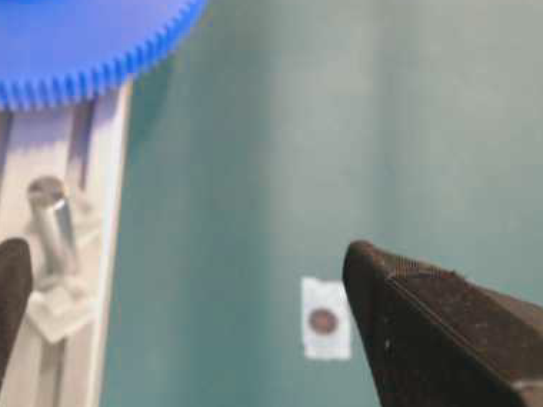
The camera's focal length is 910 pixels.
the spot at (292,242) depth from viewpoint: 37 cm
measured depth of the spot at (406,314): 13 cm
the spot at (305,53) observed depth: 42 cm
